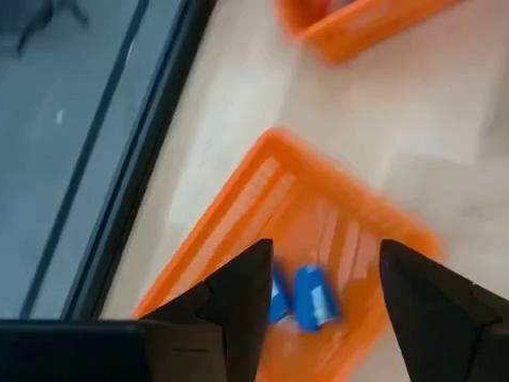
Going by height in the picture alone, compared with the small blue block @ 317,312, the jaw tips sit higher.
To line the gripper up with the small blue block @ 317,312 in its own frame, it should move 0.4 cm right and 8.1 cm down.
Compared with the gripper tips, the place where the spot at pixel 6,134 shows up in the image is higher.
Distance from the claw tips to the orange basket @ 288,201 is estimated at 13.3 cm.
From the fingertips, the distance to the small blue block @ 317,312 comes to 10.9 cm.
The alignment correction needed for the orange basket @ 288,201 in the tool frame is 1.4 cm left and 3.1 cm down.
